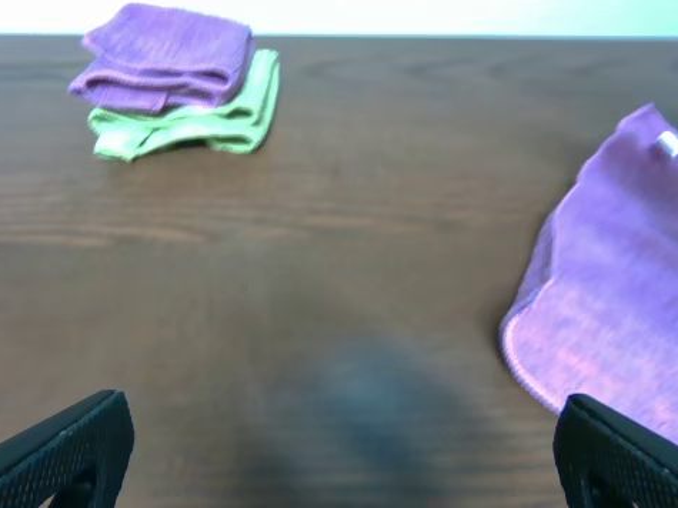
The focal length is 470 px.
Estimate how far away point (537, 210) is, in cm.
35.5
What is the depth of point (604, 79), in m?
0.526
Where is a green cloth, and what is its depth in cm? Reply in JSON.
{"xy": [229, 124], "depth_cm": 37.3}
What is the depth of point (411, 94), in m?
0.473
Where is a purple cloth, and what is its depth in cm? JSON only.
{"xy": [171, 52], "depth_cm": 37.3}
